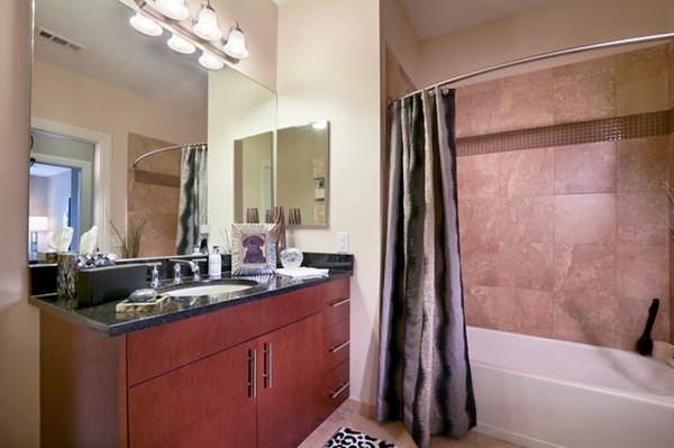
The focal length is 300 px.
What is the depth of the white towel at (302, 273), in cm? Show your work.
Edge pixels: (275, 272), (328, 272)
Physical span ≈ 30.8 cm
Span in pixels = 328 - 275 = 53 px
Depth = focal length * physical span / span in pixels = 300 * 30.8 / 53 = 174.3 cm
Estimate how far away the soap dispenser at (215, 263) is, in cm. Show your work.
Edge pixels: (215, 245), (215, 278)
Physical span ≈ 18.5 cm
Span in pixels = 278 - 245 = 33 px
Depth = focal length * physical span / span in pixels = 300 * 18.5 / 33 = 168.2 cm
